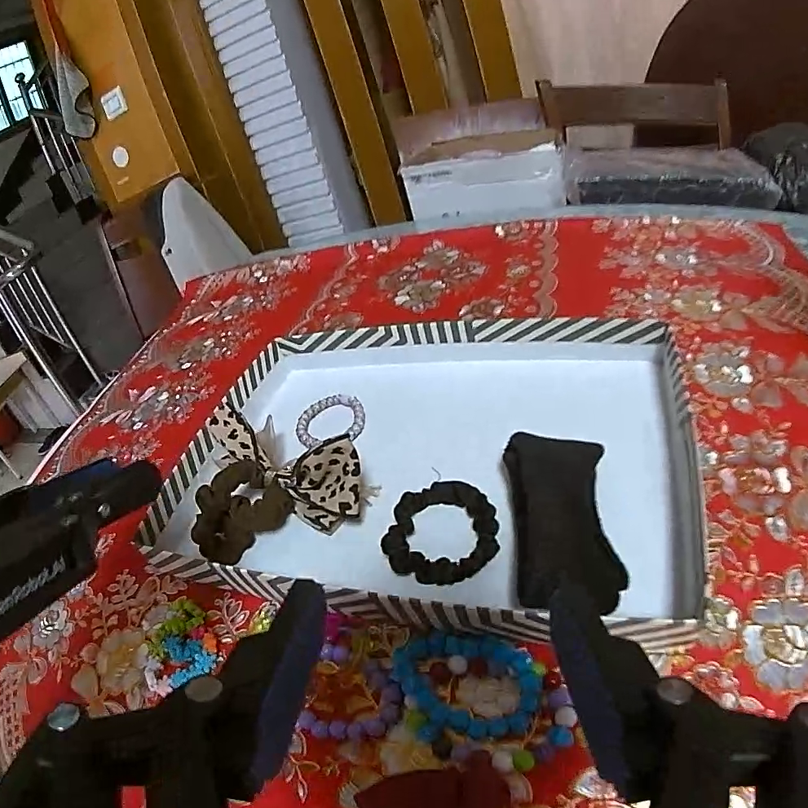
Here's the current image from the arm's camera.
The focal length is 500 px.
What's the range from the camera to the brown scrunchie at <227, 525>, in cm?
29.4 centimetres
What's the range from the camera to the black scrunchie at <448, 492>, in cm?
28.9 centimetres
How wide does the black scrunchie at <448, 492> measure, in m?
0.063 metres
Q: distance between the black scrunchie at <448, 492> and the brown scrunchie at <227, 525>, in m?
0.141 metres
